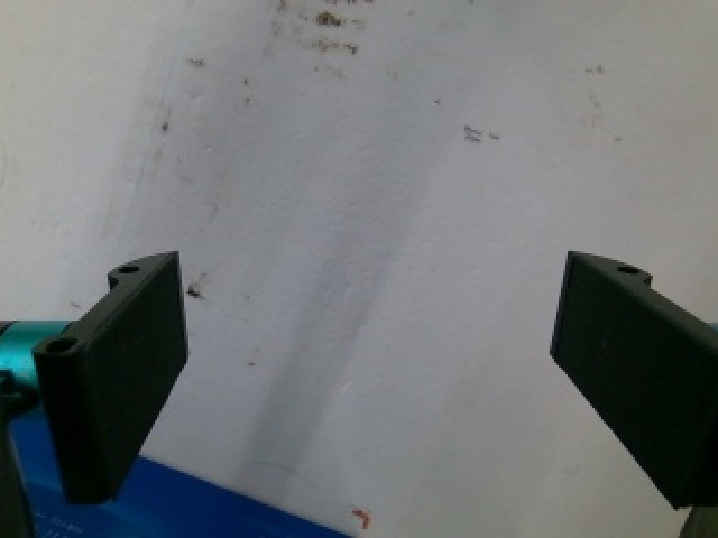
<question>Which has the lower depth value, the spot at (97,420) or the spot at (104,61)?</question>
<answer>spot at (97,420)</answer>
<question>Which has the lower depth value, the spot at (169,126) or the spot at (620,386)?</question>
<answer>spot at (620,386)</answer>
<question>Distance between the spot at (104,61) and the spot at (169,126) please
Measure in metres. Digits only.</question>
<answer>0.041</answer>
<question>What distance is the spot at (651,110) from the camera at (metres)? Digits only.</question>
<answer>0.221</answer>
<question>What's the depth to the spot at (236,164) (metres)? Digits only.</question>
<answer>0.217</answer>
